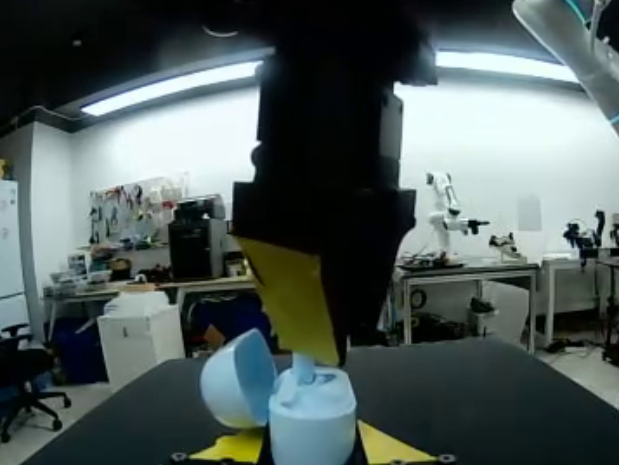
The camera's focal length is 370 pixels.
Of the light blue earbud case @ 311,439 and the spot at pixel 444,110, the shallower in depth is the light blue earbud case @ 311,439.
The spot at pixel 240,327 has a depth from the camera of 266 centimetres.
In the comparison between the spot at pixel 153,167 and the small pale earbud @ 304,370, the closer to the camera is the small pale earbud @ 304,370.
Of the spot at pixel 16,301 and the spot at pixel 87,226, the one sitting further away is the spot at pixel 87,226.
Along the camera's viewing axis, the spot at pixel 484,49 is 271 centimetres out.
